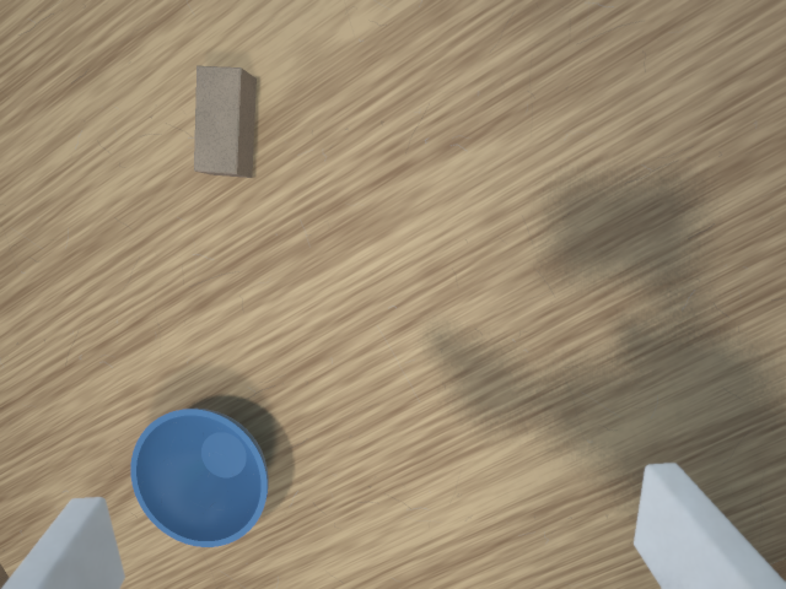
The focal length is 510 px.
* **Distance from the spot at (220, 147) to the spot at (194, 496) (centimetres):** 21.9 cm
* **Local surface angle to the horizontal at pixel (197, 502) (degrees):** 51 deg
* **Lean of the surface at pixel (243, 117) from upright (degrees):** 2 deg
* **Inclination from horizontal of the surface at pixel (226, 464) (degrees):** 0 deg
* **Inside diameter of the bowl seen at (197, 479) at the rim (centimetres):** 7.9 cm
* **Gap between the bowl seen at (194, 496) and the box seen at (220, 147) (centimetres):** 13.8 cm
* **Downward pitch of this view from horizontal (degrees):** 79 deg
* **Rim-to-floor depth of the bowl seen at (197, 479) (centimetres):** 3.3 cm
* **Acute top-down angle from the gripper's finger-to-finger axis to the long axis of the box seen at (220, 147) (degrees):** 83 deg
